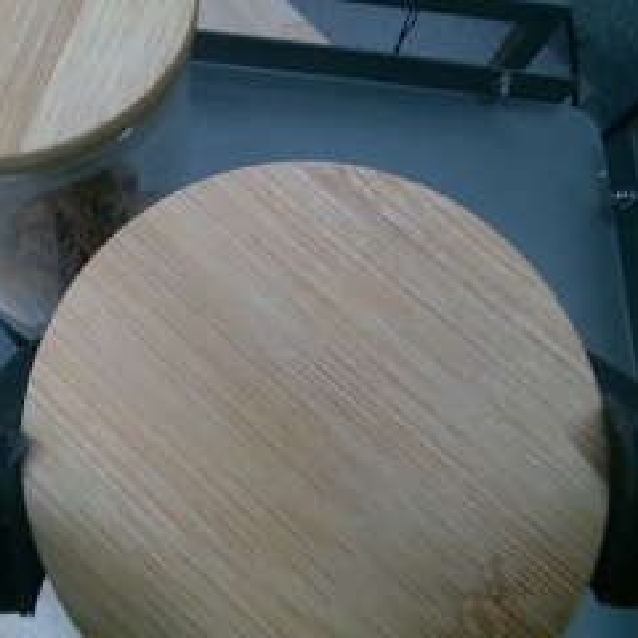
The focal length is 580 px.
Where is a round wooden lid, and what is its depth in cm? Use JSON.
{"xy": [315, 469], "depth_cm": 7.0}
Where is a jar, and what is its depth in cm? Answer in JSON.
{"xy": [6, 105], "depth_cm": 8.4}
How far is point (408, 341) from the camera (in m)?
0.073
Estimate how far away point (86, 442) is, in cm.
7.1
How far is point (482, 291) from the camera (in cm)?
7.4
